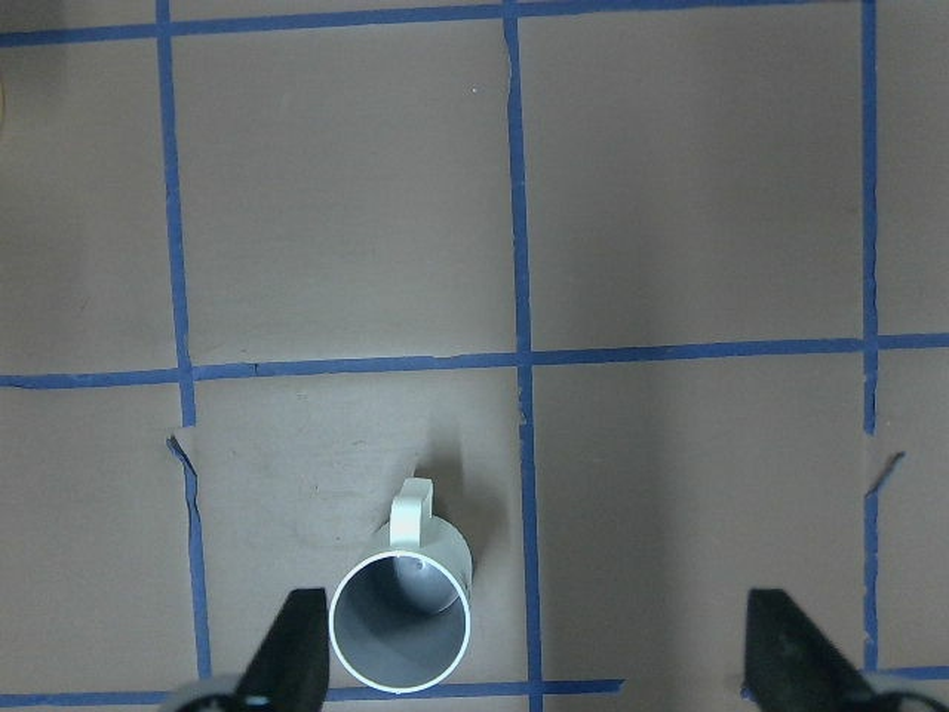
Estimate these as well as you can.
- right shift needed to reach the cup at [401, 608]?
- No.
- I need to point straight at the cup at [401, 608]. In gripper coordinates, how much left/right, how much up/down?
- 6.9cm left; 15.3cm down.
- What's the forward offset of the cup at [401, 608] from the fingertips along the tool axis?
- 30.4cm forward.
